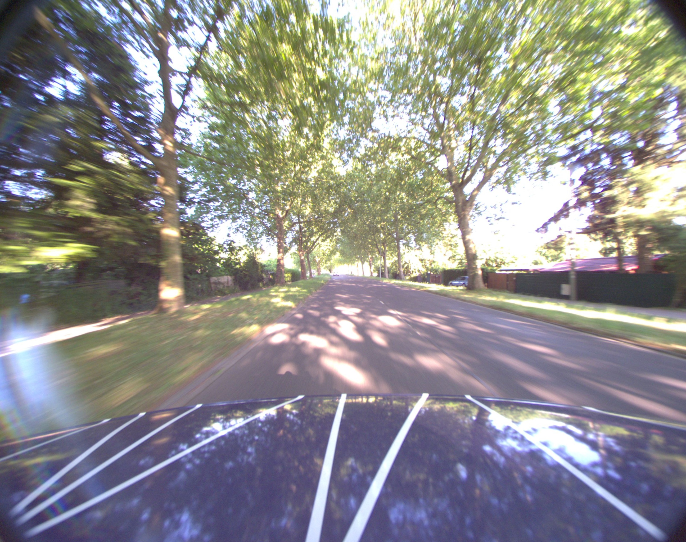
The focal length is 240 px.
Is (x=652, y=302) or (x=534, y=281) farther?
(x=534, y=281)

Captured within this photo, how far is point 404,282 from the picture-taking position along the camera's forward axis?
26.4m

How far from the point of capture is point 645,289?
1136cm

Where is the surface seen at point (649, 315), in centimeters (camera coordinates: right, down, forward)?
(1177, 163, 931)

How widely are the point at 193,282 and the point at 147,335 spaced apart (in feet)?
38.3

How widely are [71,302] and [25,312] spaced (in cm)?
123

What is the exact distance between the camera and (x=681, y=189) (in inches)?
372

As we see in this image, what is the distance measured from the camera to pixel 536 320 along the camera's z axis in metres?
7.16

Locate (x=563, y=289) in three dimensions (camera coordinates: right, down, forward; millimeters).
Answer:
(14259, 1021, 15711)

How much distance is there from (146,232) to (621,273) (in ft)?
72.8

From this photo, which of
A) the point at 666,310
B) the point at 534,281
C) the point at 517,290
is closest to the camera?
the point at 666,310

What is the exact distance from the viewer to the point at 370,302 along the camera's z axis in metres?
12.1

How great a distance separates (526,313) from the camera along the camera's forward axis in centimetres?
819

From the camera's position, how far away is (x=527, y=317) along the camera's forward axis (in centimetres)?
755

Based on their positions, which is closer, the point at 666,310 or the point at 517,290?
the point at 666,310

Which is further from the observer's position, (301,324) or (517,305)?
(517,305)

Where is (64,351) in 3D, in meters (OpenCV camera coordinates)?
(-5.54, 1.53, 4.77)

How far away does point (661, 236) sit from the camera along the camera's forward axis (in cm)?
926

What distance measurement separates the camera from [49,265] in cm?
570

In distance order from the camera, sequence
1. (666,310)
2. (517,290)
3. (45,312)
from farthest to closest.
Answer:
(517,290) → (666,310) → (45,312)

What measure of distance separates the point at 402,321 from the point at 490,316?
3.27 meters

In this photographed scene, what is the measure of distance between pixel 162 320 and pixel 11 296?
5.69 meters

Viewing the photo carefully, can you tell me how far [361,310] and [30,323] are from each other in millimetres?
11711
